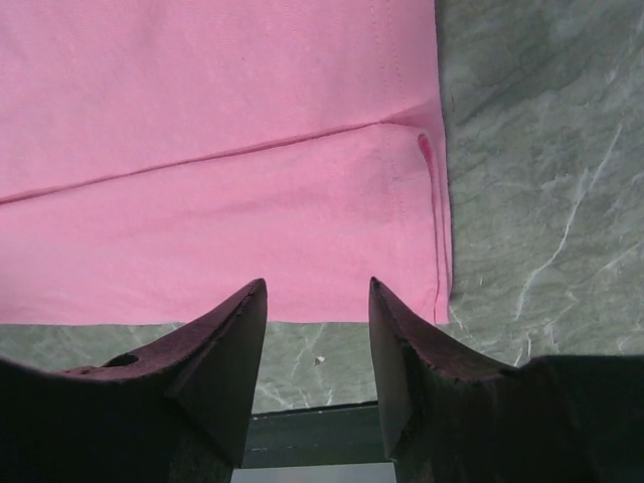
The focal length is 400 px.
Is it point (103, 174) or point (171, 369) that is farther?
point (103, 174)

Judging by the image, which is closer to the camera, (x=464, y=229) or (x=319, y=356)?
(x=464, y=229)

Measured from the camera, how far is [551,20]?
144mm

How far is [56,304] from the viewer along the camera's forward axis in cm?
32.4

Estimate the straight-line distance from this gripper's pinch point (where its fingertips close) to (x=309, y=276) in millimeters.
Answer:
106

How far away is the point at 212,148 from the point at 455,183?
12.4cm

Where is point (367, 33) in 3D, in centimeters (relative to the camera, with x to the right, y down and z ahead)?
(1.5, -8.2, 15.6)

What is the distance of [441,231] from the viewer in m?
0.214

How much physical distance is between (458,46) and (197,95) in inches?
4.58

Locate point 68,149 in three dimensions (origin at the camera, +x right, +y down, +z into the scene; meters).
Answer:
(-0.144, -0.050, 0.216)

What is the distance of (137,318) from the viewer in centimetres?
31.9

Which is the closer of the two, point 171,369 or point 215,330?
point 171,369

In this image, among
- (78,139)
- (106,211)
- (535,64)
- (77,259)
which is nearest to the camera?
(535,64)

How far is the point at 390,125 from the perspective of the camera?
0.177m

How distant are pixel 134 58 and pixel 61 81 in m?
0.044

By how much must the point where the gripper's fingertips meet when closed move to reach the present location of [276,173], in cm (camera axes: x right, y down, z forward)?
(-2.3, -5.3, 5.7)

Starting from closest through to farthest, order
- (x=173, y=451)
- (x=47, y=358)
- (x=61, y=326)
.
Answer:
(x=173, y=451) < (x=61, y=326) < (x=47, y=358)

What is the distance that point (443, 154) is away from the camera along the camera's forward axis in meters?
0.184

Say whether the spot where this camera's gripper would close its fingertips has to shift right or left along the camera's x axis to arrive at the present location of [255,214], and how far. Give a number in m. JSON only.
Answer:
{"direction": "left", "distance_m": 0.038}

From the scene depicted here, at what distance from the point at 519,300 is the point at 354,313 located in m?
0.105

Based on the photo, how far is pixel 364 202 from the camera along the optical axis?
0.679ft

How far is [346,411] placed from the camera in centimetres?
37.0

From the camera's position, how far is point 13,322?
1.166ft

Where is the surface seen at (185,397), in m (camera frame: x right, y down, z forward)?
(-0.025, 0.028, 0.069)

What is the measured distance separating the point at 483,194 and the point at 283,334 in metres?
0.182

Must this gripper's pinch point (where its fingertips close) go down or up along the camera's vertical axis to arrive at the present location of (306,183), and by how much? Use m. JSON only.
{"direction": "up", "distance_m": 0.048}

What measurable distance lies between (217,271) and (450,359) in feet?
0.701
